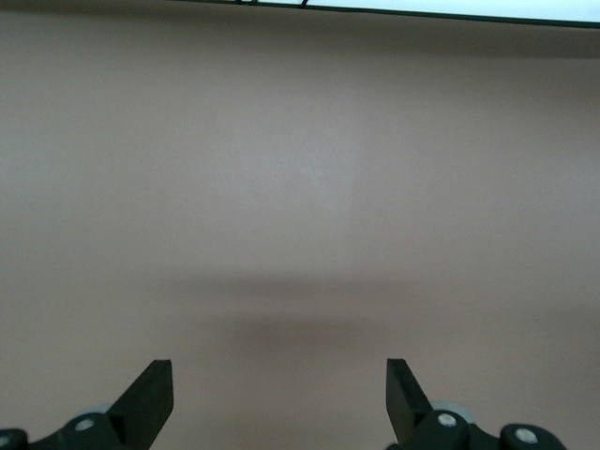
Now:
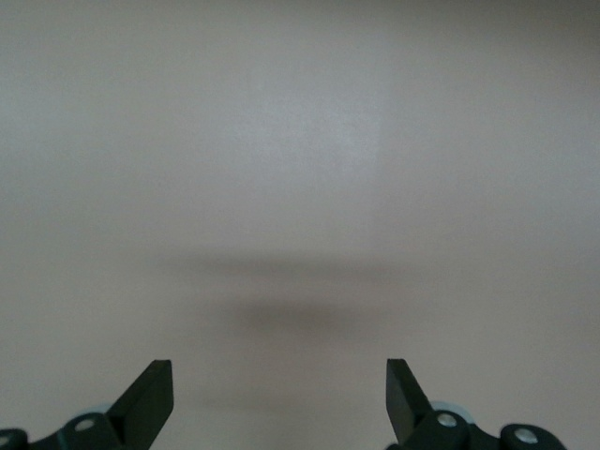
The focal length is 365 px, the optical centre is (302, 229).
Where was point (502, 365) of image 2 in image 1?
[483, 402]
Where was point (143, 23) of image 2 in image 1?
[129, 92]
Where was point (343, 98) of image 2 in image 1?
[317, 155]
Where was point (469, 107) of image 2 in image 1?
[435, 158]
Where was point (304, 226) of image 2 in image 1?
[285, 275]
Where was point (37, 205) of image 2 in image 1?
[27, 264]
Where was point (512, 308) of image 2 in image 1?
[489, 346]
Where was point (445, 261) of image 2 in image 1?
[422, 303]
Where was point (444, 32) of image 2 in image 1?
[408, 92]
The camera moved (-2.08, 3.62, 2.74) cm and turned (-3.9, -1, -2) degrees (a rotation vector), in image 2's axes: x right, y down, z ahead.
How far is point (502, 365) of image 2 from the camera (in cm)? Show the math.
Same point in image 1: (483, 402)
Lens distortion: small
Without the rotation = (483, 402) rotated by (3.9, 1, 2) degrees = (480, 380)
Parallax in x = 480 - 502 = -22 px
Pixels from centre = 480 - 302 = 178 px
Depth = (focal length * move right - pixels from centre * move ahead) / parallax = (365 * (-2.08) - 178 * 2.74) / (-22) = (-759.2 - 487.72) / (-22) = -1246.92 / (-22) = 56.7 cm
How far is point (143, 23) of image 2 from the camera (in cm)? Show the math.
Same point in image 1: (129, 92)
Lens distortion: small
Without the rotation = (129, 92) rotated by (3.9, 1, 2) degrees = (137, 58)
Parallax in y = 58 - 23 = 35 px
Pixels from centre = 58 - 229 = -171 px
Depth = (focal length * move down - pixels from centre * move ahead) / parallax = (365 * 3.62 - (-171) * 2.74) / 35 = (1321.3 - (-468.54)) / 35 = 1789.84 / 35 = 51.1 cm
